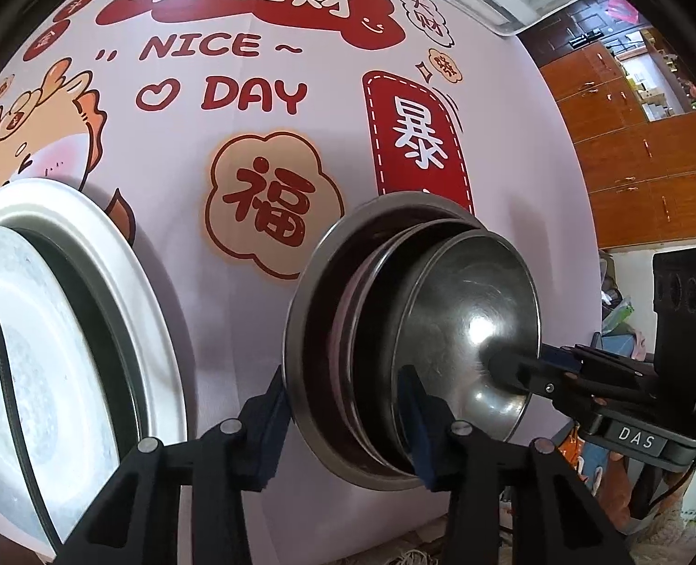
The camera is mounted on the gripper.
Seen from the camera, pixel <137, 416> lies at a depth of 94 millimetres.
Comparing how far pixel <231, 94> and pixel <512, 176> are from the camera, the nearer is pixel <231, 94>.
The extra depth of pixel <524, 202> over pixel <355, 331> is 181 millimetres.
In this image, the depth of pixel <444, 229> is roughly 113 millimetres.
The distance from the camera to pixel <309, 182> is 164 millimetres.
